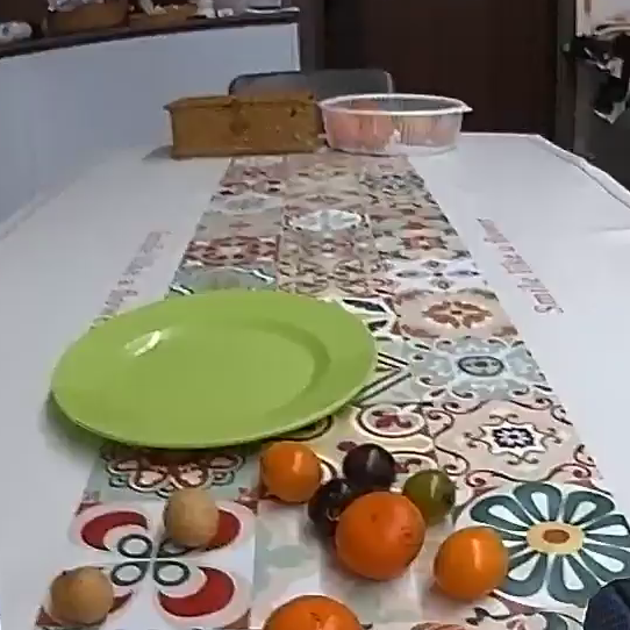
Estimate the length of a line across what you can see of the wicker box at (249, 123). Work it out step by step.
True size ≈ 25.9 cm
Edge pixels: (170, 127), (318, 121)
Size in pixels = sqrt((318 - 170)^2 + (127 - 121)^2) = 148 px
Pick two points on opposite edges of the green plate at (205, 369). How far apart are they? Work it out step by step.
True size ≈ 22.0 cm
Edge pixels: (51, 385), (373, 354)
Size in pixels = sqrt((373 - 51)^2 + (385 - 354)^2) = 323 px
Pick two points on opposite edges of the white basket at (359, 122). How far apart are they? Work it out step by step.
True size ≈ 24.1 cm
Edge pixels: (323, 123), (462, 123)
Size in pixels = 462 - 323 = 139 px
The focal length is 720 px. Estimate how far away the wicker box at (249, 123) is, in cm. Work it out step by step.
Depth = focal length * true size / size in pixels = 720 * 25.9 / 148 = 126.0 cm
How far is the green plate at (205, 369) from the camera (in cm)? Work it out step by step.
Depth = focal length * true size / size in pixels = 720 * 22.0 / 323 = 49.0 cm
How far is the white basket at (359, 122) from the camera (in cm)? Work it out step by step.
Depth = focal length * true size / size in pixels = 720 * 24.1 / 139 = 124.8 cm
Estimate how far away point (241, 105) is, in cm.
116.9
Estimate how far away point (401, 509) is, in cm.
31.7
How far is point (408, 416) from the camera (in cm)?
44.4
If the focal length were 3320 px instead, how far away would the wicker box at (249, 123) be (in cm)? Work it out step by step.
Depth = focal length * true size / size in pixels = 3320 * 25.9 / 148 = 581.0 cm
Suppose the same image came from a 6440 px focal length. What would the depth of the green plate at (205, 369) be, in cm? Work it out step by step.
Depth = focal length * true size / size in pixels = 6440 * 22.0 / 323 = 438.6 cm
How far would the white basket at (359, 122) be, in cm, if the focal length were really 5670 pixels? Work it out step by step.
Depth = focal length * true size / size in pixels = 5670 * 24.1 / 139 = 983.1 cm
